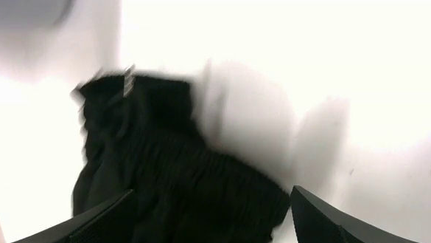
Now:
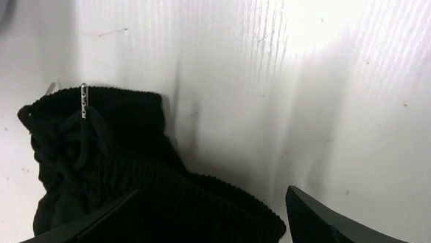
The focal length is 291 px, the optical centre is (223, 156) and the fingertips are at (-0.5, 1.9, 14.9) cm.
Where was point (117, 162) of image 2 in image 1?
[151, 134]
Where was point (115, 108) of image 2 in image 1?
[152, 90]
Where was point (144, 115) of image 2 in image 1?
[175, 98]
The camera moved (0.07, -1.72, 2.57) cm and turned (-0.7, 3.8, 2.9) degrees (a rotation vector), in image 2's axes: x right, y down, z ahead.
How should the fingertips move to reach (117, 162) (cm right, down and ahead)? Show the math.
Match in image 1: (151, 134)
Lens distortion: small
Without the rotation = (151, 134) rotated by (0.7, -3.8, -2.9) degrees = (129, 134)
Parallax in y = 134 − 162 = -28 px
Pixels from centre = 134 − 156 = -22 px
Depth = (focal length × move down − pixels from centre × move ahead) ÷ parallax = (291 × (-1.72) − (-22) × 2.57) ÷ (-28) = (-500.52 − (-56.54)) ÷ (-28) = -443.98 ÷ (-28) = 15.9 cm
Right of the camera = (x − centre x) × depth ÷ focal length = (117 − 223) × 15.9 ÷ 291 = -5.8 cm
Down from the camera = (y − centre y) × depth ÷ focal length = (162 − 156) × 15.9 ÷ 291 = 0.3 cm
From the fingertips = (right, down, depth) − fingertips = (-5.8, 0.3, 15.9) − (-0.5, 1.9, 14.9) = (-5.3, -1.6, 1.0) cm
Between the fingers? no
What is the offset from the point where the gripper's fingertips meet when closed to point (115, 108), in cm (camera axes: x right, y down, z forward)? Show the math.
Match in image 1: (152, 90)
Lens distortion: small
Without the rotation = (152, 90) rotated by (0.7, -3.8, -2.9) degrees = (128, 89)
Parallax in y = 89 − 108 = -19 px
Pixels from centre = 89 − 156 = -67 px
Depth = (focal length × move down − pixels from centre × move ahead) ÷ parallax = (291 × (-1.72) − (-67) × 2.57) ÷ (-19) = (-500.52 − (-172.19)) ÷ (-19) = -328.33 ÷ (-19) = 17.3 cm
Right of the camera = (x − centre x) × depth ÷ focal length = (115 − 223) × 17.3 ÷ 291 = -6.4 cm
Down from the camera = (y − centre y) × depth ÷ focal length = (108 − 156) × 17.3 ÷ 291 = -2.9 cm
From the fingertips = (right, down, depth) − fingertips = (-6.4, -2.9, 17.3) − (-0.5, 1.9, 14.9) = (-5.9, -4.8, 2.4) cm
Between the fingers? no
